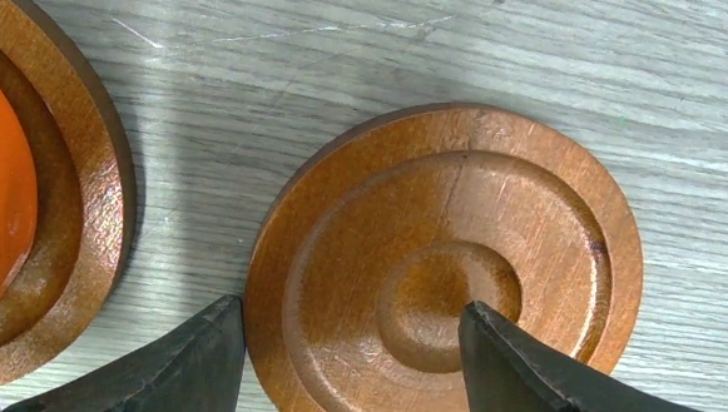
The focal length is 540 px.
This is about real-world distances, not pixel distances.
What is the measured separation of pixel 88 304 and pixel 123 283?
0.011 m

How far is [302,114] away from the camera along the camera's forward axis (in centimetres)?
13.5

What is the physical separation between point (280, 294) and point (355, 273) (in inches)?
0.80

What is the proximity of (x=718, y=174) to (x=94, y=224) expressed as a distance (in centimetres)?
16.6

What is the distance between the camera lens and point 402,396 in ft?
0.506

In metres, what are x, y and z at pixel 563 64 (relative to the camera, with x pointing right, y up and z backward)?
(0.050, 0.035, -0.138)

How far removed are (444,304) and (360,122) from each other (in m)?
0.055

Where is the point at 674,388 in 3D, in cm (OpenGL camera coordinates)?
(10.3, -6.0, -17.4)

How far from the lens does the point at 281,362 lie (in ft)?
0.479

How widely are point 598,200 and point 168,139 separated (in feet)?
0.361

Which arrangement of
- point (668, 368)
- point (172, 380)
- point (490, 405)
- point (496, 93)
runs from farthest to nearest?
point (668, 368), point (496, 93), point (490, 405), point (172, 380)

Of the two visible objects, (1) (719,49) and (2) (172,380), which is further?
(1) (719,49)

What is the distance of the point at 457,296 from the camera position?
150 millimetres

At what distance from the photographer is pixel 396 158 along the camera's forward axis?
0.133m

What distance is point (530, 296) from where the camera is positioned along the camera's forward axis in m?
0.150

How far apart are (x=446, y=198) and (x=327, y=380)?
0.061 m

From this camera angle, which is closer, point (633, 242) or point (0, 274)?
point (0, 274)

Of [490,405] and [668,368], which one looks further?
[668,368]

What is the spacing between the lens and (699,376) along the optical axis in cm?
17.3

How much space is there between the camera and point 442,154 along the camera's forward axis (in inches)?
5.33

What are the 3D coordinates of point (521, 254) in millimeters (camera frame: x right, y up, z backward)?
(43, -13, -146)

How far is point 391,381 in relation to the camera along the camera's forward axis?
0.153 meters

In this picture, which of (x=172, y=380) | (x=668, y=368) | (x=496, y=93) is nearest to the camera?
(x=172, y=380)
